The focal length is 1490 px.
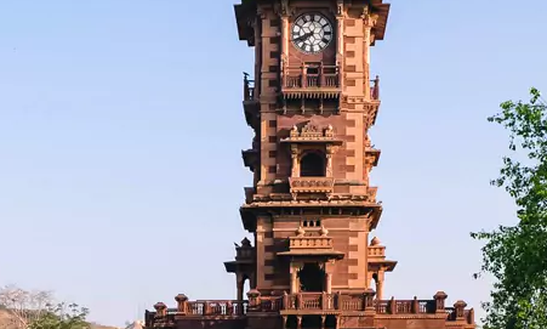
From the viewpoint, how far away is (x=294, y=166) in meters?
61.7

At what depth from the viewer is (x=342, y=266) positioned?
61.3 meters

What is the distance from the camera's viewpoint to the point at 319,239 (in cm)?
6070

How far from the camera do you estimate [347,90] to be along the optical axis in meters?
62.3

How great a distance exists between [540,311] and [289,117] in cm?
1666

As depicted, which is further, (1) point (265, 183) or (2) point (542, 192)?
(1) point (265, 183)

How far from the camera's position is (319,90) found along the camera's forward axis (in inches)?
2429

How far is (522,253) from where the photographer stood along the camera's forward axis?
1922 inches

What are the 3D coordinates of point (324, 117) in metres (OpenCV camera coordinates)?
(2.11, -1.97, 62.17)

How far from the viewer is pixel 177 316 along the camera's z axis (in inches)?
2368

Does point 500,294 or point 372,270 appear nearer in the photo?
point 500,294

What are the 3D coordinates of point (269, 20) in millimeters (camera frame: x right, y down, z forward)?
(-153, -6074, 62721)

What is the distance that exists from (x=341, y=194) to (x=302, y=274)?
3722 millimetres

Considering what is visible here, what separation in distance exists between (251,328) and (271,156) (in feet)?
25.5

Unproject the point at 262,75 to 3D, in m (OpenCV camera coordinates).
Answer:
(-0.46, -3.72, 62.68)

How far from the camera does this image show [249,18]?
64.2 meters

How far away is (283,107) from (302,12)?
164 inches

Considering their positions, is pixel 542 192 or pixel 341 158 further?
pixel 341 158

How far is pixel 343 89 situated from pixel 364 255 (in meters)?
6.92

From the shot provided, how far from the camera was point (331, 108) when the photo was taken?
204 feet

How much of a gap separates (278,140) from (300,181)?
2015 millimetres
